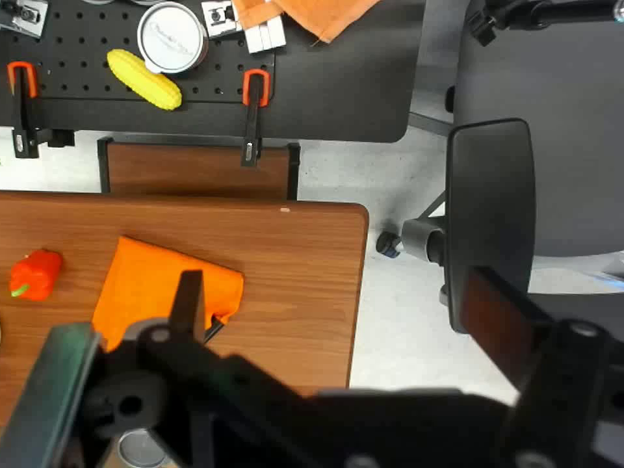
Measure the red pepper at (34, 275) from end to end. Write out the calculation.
Actual size ≈ 6.0 cm
Endpoints: (30, 300), (40, 249)
Size in the image = √((40 − 30)² + (300 − 249)²) = 52 px
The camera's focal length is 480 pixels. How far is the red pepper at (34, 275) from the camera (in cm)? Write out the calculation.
Depth = focal length × actual size / size in the image = 480 × 6.0 / 52 = 55.4 cm
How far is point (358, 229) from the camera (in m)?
0.55
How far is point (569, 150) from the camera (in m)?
0.73
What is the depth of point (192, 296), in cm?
13.6
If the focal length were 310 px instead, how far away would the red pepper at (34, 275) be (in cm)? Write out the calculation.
Depth = focal length × actual size / size in the image = 310 × 6.0 / 52 = 35.8 cm
